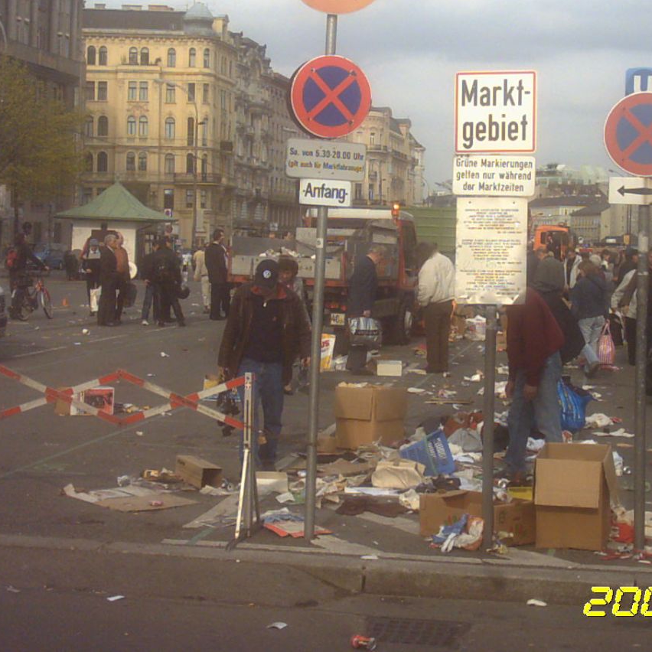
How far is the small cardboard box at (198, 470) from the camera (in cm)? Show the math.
Edges: (174, 467), (222, 479)
True size ≈ 39.0 cm
Apparent size = √((222 − 174)² + (479 − 467)²) = 49 px
Focal length ≈ 1200 px
Distance = focal length × true size ÷ apparent size = 1200 × 39.0 ÷ 49 = 955.1 cm
